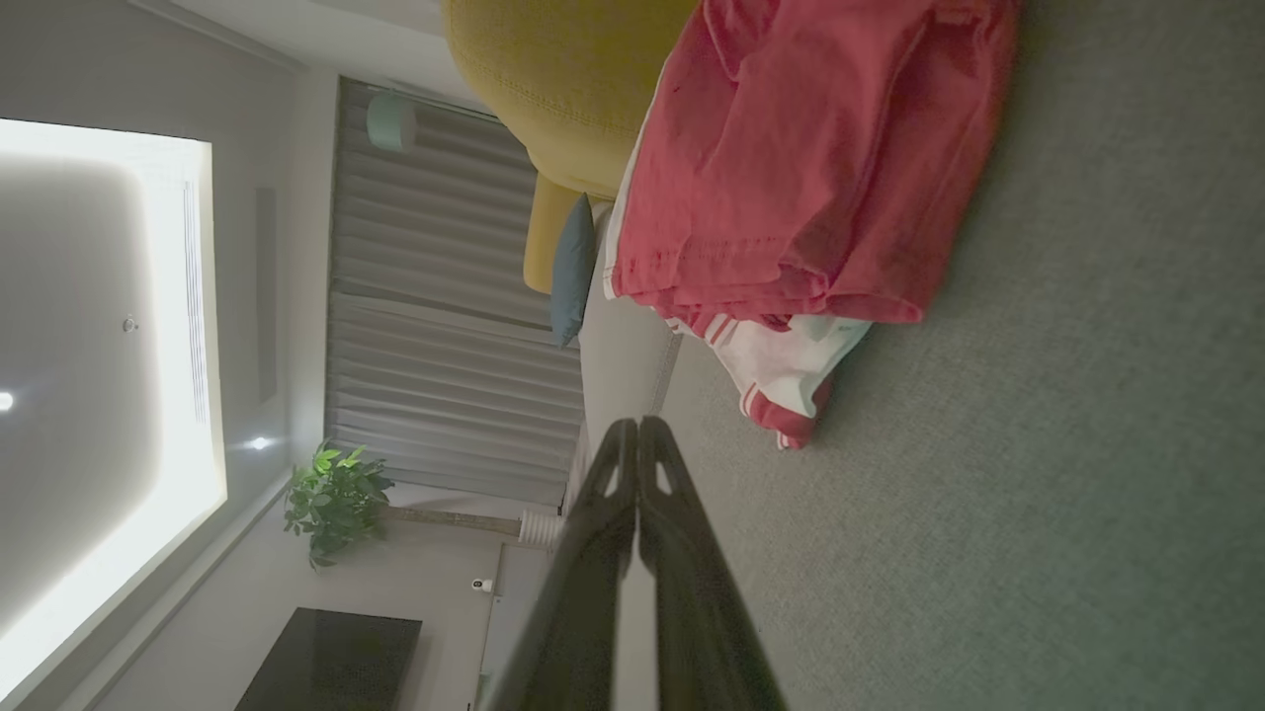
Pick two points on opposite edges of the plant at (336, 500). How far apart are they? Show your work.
Real span ~ 67.3 cm
Opposite edges: (313, 456), (358, 539)
Span in the image = sqrt((358 - 313)**2 + (539 - 456)**2) = 94 px
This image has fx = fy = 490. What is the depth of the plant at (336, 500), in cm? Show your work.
Distance = focal length * real span / span in the image = 490 * 67.3 / 94 = 350.8 cm
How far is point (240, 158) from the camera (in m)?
2.775
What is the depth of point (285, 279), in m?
3.497
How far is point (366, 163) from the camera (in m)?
3.344
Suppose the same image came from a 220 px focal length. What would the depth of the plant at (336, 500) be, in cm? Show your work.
Distance = focal length * real span / span in the image = 220 * 67.3 / 94 = 157.5 cm
